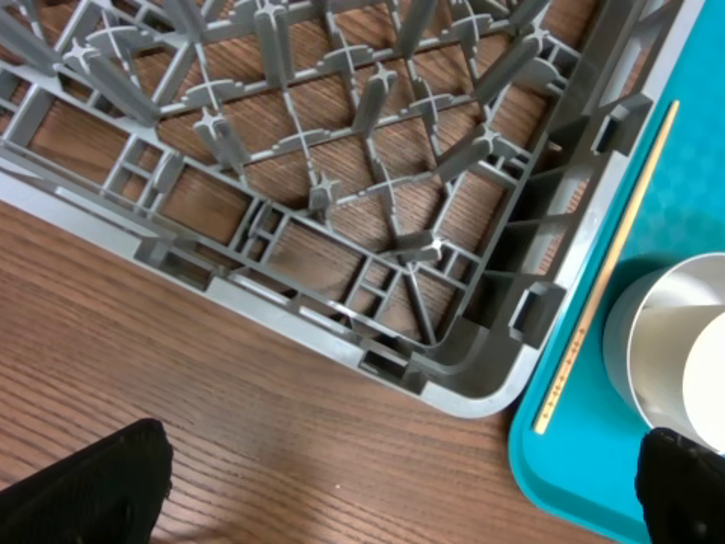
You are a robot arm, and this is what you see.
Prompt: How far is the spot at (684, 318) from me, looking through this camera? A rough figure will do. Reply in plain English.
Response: About 25 cm.

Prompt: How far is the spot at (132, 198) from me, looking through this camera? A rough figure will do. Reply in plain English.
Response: About 28 cm.

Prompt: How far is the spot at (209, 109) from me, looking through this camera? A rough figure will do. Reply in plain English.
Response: About 28 cm.

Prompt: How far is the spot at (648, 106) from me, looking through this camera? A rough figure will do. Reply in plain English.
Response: About 21 cm.

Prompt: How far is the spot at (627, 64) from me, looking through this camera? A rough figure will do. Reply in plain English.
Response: About 24 cm.

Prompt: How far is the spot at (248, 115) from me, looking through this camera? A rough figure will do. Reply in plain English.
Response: About 29 cm.

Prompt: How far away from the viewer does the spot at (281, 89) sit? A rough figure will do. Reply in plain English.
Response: The depth is 29 cm.

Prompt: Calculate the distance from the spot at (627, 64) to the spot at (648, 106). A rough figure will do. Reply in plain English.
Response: Best guess: 5 cm.

